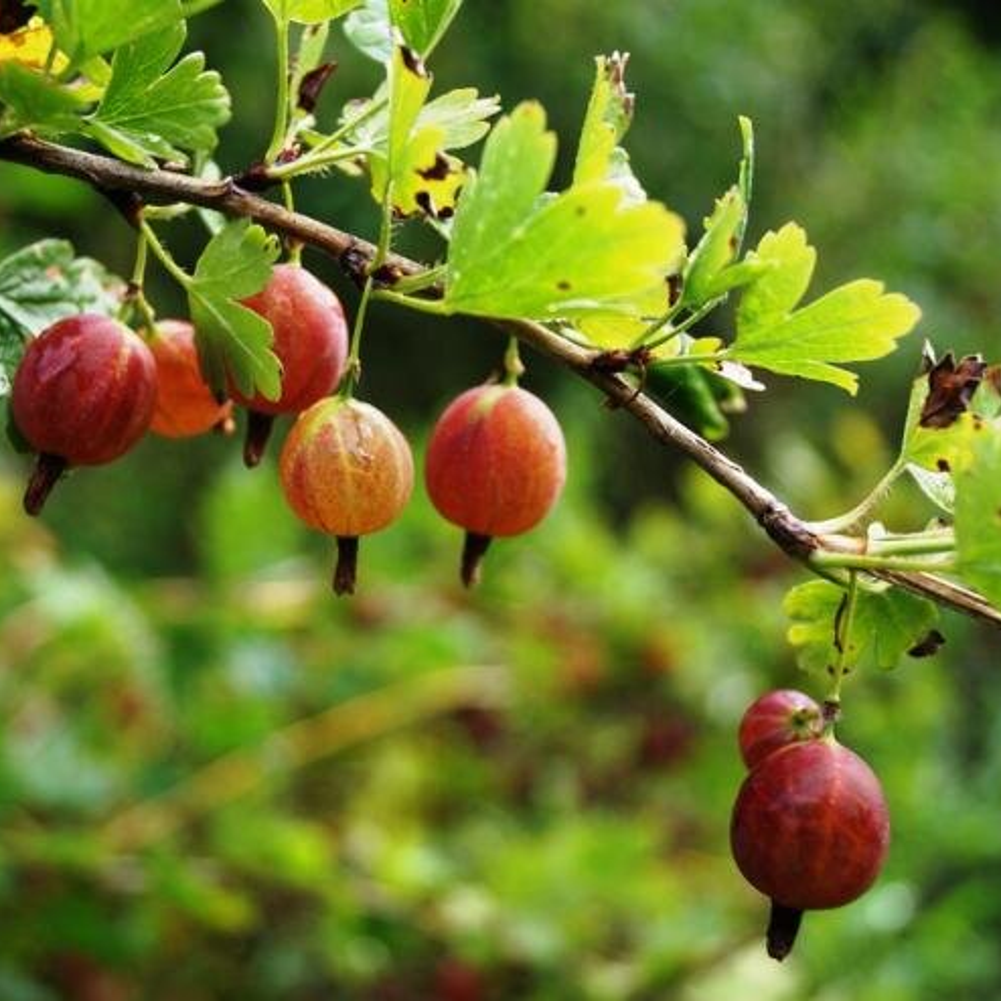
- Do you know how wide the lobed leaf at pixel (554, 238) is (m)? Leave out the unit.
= 0.022
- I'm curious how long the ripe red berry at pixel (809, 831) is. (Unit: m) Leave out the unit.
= 0.024
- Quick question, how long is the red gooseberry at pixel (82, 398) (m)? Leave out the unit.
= 0.022
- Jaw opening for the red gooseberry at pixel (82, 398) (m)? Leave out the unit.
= 0.015
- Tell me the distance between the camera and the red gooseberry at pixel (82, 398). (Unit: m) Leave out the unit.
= 0.266
